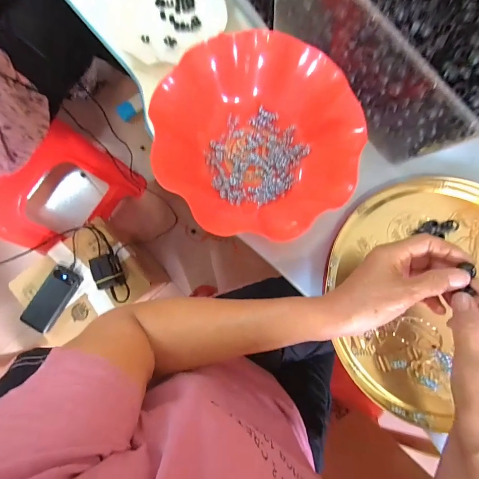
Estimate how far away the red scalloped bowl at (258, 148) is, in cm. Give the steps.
Endpoints: (153, 137), (368, 137)
Actual size ≈ 25.1 cm
Size in pixels = 368 - 153 = 215 px
Focal length ≈ 300 px
Depth = focal length · actual size / size in pixels = 300 · 25.1 / 215 = 35.0 cm
